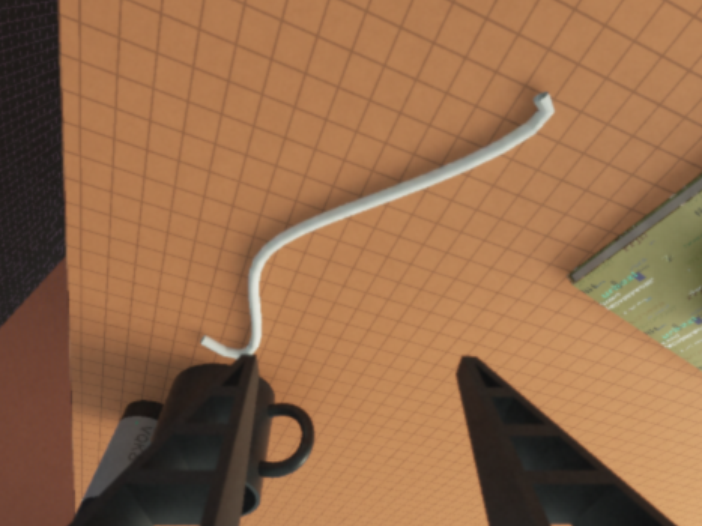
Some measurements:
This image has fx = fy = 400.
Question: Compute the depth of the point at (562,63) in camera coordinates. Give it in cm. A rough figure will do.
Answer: 18cm, roughly.

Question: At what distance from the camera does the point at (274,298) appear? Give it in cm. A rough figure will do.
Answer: 26cm.

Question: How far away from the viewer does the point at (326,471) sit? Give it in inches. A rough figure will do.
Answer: It's about 16in away.

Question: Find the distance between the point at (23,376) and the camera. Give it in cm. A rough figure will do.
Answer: Its depth is about 149cm.

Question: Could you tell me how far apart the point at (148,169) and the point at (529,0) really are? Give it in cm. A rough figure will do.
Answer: 19cm

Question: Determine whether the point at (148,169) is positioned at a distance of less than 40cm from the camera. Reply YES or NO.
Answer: YES.

